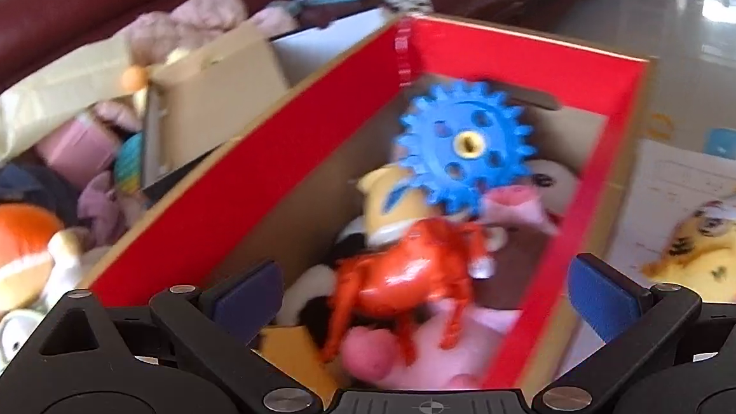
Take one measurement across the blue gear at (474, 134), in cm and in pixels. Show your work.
Real span ≈ 12.0 cm
Edge pixels: (409, 180), (514, 106)
Span in the image = √((514 - 409)² + (180 - 106)²) = 128 px
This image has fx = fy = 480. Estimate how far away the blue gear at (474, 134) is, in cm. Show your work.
Distance from the camera = focal length × real span / span in the image = 480 × 12.0 / 128 = 45.0 cm
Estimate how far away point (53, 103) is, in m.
0.632
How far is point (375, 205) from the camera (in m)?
0.434
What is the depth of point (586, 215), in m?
0.272
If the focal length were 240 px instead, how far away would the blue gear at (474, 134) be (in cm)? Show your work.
Distance from the camera = focal length × real span / span in the image = 240 × 12.0 / 128 = 22.5 cm
